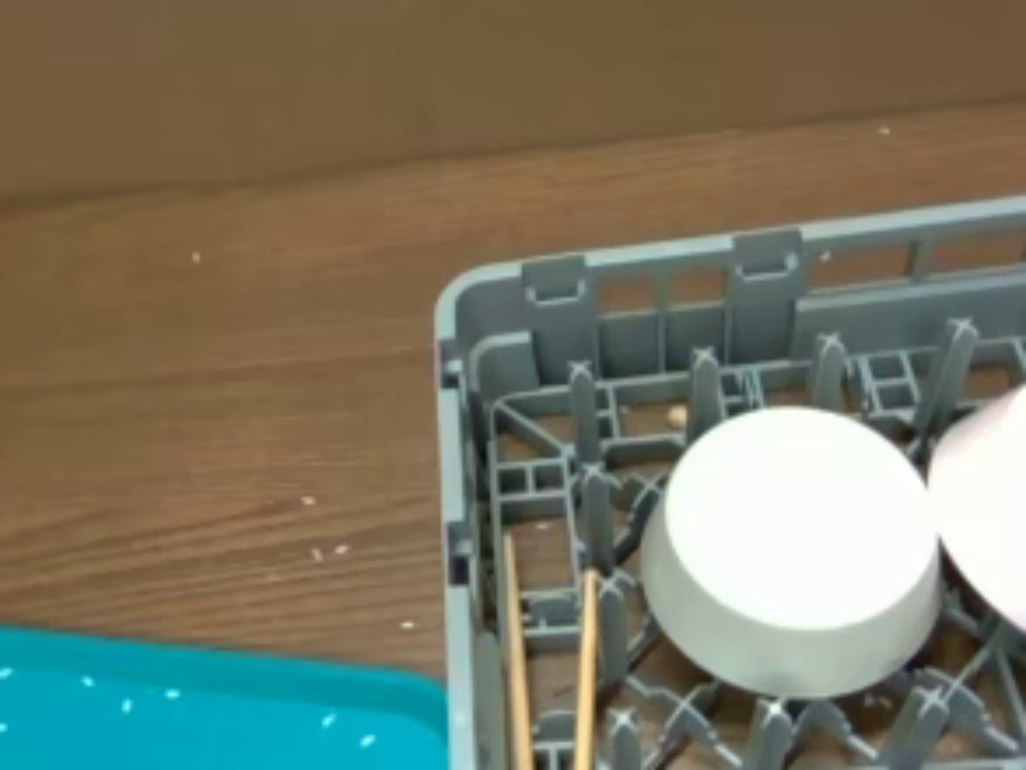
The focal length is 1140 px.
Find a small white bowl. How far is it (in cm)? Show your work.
Pixel: (793, 537)
Edges: (642, 553), (936, 553)
Span in the image = 936 - 642 = 294 px
True span: about 10.8 cm
Distance from the camera = focal length * true span / span in the image = 1140 * 10.8 / 294 = 41.9 cm
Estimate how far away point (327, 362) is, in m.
0.651
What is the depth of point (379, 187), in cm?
72.7
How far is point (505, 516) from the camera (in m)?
0.562
